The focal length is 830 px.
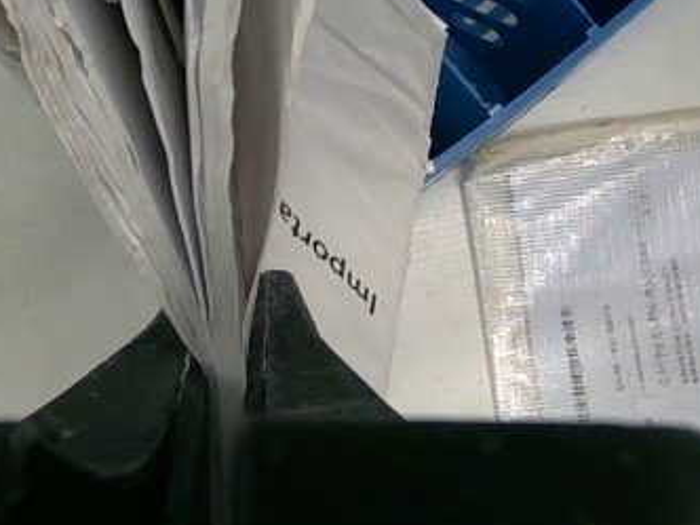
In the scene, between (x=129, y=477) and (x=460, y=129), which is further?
(x=460, y=129)

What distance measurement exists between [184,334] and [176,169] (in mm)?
20

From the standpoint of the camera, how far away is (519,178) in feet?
1.484

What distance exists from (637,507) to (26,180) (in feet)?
1.481

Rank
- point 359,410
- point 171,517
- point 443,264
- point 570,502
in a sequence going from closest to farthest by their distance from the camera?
point 570,502, point 171,517, point 359,410, point 443,264

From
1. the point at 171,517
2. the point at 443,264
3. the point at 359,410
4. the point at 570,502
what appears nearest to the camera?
the point at 570,502

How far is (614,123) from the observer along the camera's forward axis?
45.6cm

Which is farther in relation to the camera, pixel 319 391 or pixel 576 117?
pixel 576 117

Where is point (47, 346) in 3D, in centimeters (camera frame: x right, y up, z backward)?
(-16.2, -4.5, -43.6)

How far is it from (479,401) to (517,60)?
0.580ft

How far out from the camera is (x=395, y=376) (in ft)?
1.458

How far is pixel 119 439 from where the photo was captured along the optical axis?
0.074 meters

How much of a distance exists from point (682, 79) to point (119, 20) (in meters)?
0.425

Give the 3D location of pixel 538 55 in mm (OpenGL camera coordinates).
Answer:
(83, 92, -370)

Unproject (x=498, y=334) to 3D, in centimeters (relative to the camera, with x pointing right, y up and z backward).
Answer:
(7.7, -3.7, -44.7)

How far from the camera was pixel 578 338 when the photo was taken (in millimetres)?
449

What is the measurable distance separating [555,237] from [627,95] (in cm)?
8.9

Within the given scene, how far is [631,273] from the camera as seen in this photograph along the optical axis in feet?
1.483

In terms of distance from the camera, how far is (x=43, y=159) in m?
0.441

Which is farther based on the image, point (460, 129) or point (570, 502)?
point (460, 129)

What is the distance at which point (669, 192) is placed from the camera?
0.455 meters

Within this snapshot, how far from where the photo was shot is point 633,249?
0.453 meters

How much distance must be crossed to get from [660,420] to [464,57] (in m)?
0.212
